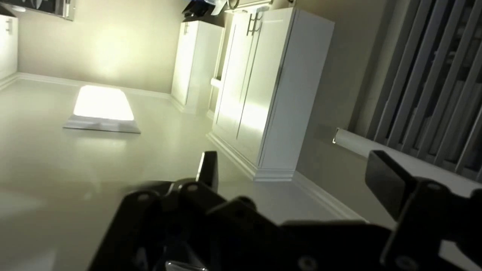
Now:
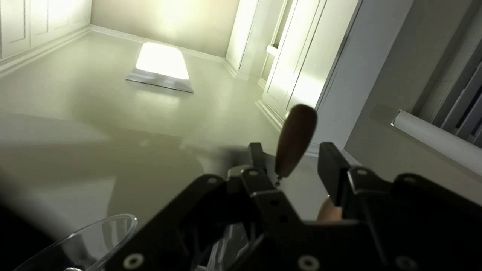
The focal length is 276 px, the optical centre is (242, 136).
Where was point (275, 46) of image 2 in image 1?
[218, 78]
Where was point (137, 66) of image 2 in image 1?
[75, 112]
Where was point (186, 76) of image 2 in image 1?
[131, 117]
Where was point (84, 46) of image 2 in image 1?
[11, 96]
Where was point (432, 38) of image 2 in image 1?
[353, 63]
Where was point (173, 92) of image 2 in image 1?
[118, 135]
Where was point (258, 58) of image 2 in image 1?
[203, 91]
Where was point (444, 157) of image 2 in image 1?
hidden
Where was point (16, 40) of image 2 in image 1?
out of view
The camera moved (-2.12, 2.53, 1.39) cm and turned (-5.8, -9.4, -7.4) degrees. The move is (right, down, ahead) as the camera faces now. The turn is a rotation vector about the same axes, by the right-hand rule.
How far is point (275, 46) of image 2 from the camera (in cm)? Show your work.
Same point in image 1: (218, 78)
Lens distortion: small
With the camera's turn undone = (218, 78) rotated by (5.8, 9.4, 7.4) degrees = (273, 48)
Parallax in x = 273 − 275 = -2 px, too small to triangulate
Depth by eye ≈ 383.3 cm
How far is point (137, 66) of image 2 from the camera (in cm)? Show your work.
Same point in image 1: (75, 112)
Lens distortion: small
With the camera's turn undone = (75, 112) rotated by (5.8, 9.4, 7.4) degrees = (135, 69)
Parallax in y = 69 − 66 = 3 px, too small to triangulate
Depth by eye ≈ 269.6 cm
